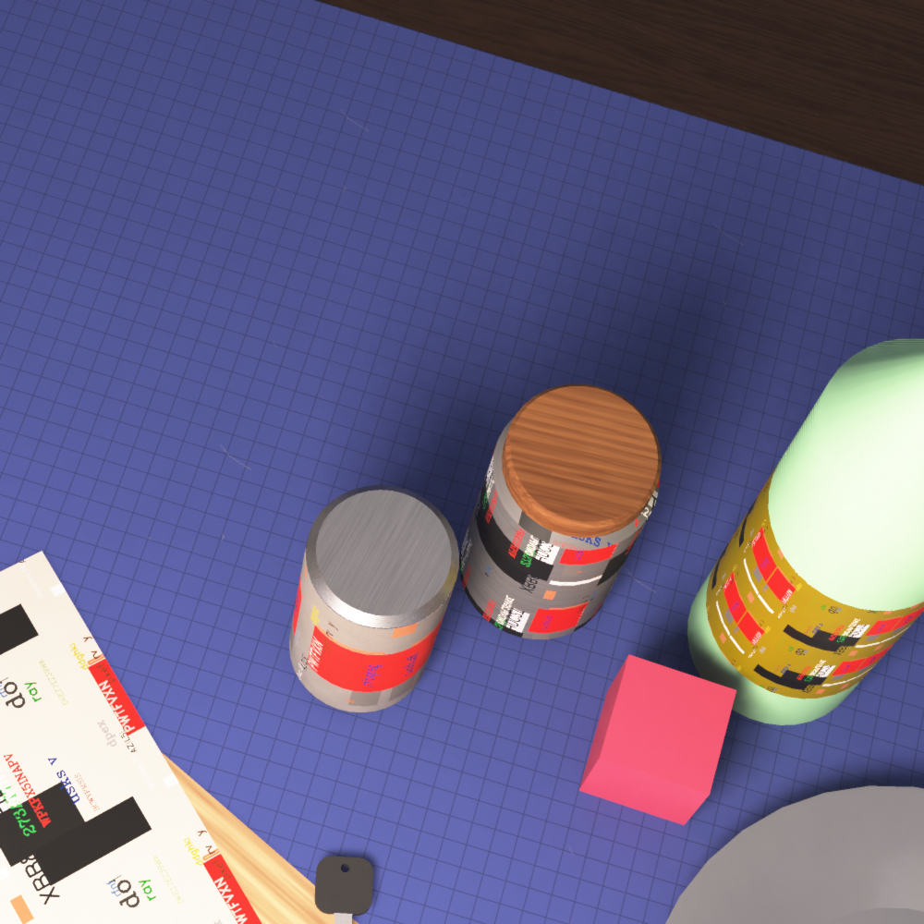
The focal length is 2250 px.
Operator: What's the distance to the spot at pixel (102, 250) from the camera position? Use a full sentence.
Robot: The spot at pixel (102, 250) has a depth from the camera of 113.8 centimeters.
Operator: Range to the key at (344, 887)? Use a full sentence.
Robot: The estimated depth of the key at (344, 887) from the camera is 101.5 centimeters.
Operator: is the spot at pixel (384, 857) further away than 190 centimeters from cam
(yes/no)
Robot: No.
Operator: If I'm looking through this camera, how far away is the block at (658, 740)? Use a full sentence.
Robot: The distance from the camera to the block at (658, 740) is 101.4 centimeters.
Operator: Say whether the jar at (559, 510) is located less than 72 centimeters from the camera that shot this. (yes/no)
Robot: No.
